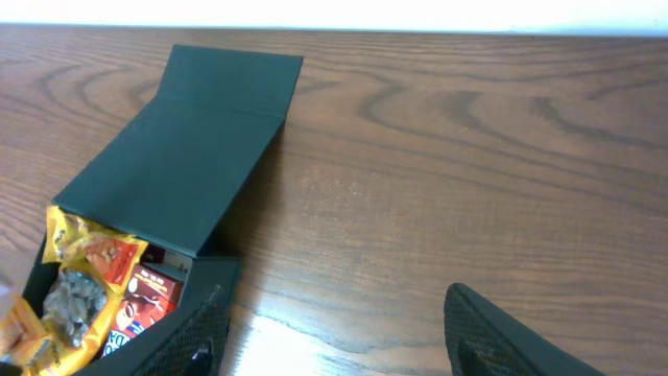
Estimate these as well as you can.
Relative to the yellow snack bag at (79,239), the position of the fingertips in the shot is lower.
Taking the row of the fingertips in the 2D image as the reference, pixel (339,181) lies above it.
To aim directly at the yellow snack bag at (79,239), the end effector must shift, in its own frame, down.
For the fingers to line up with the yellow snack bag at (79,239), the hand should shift 26.2 cm left.
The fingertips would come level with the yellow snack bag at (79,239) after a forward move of 22.1 cm.
